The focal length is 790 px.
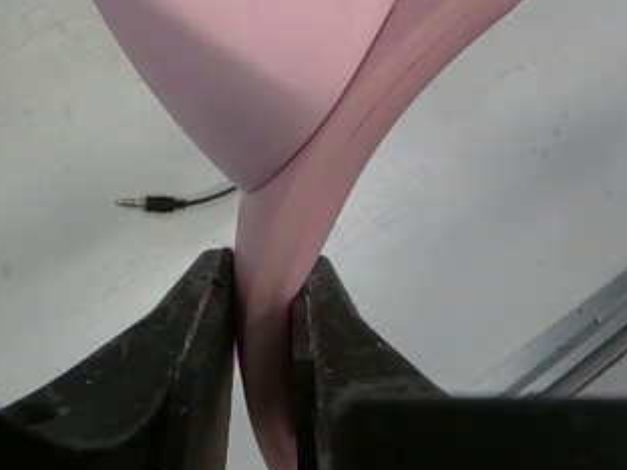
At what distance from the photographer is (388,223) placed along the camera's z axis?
1.493 feet

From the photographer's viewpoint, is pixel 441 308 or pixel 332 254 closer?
pixel 332 254

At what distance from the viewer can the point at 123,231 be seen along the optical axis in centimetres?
40.1

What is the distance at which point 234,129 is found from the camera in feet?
0.37

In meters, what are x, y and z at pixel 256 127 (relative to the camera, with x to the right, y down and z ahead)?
(-0.008, -0.015, 0.110)

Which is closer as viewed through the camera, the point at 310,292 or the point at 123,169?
the point at 310,292

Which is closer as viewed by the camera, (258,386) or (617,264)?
(258,386)

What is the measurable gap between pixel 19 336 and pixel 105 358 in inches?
12.57

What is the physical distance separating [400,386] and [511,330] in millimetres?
428

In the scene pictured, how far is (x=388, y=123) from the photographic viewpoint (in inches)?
4.21

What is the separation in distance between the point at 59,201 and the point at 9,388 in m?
0.10

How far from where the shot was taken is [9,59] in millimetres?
371

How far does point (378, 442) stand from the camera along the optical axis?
0.118 ft

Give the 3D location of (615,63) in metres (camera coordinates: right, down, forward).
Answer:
(0.194, -0.110, 0.502)

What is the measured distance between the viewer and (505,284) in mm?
489

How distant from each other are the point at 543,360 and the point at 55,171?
0.32 m

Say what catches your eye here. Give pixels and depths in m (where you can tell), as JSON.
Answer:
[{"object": "pink band", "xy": [266, 296]}, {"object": "cat ear", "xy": [240, 11], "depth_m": 0.101}]

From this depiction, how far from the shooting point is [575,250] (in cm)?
50.6
